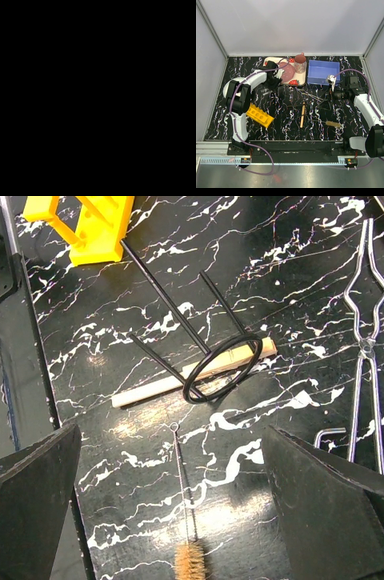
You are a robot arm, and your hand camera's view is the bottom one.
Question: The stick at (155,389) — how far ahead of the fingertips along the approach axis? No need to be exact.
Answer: 0.13 m

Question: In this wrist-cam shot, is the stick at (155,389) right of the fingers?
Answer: No

